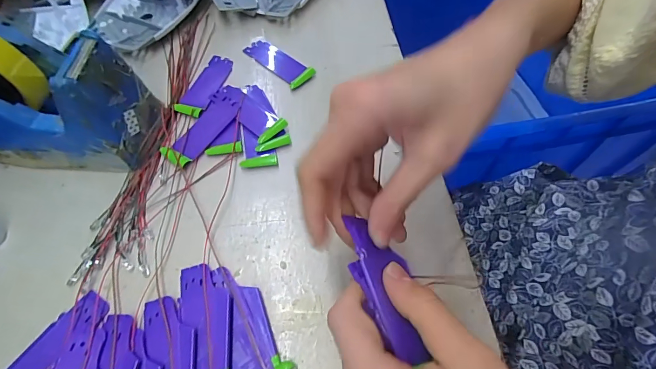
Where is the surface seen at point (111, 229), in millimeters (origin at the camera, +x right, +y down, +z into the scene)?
(-167, 35, 274)

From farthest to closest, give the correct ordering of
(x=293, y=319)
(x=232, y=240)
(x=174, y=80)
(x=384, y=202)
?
(x=174, y=80) → (x=232, y=240) → (x=293, y=319) → (x=384, y=202)

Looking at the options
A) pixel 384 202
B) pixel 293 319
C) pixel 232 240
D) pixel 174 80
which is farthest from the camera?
pixel 174 80

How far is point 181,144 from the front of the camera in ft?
1.02

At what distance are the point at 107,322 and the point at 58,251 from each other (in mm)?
76

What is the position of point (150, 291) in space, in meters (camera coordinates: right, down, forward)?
(-0.128, 0.078, 0.257)

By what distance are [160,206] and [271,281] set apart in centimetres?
11.1

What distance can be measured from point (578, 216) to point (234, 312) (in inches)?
12.56

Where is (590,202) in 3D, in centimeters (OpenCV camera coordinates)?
(24.6, 1.7, 33.6)

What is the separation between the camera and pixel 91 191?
296mm

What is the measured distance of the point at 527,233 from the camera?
1.178 ft

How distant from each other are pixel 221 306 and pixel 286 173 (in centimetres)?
11.6

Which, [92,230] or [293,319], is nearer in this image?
[293,319]

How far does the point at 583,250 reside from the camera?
1.027 ft

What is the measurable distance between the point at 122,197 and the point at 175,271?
0.08 metres

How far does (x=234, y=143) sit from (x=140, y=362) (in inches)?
6.94

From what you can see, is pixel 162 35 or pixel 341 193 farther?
pixel 162 35

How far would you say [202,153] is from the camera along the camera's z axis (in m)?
0.31

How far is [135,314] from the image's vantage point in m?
0.25

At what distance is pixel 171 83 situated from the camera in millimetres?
356

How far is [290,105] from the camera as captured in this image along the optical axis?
0.34m

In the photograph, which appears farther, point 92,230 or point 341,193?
point 92,230

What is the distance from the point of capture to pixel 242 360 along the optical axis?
0.770 feet
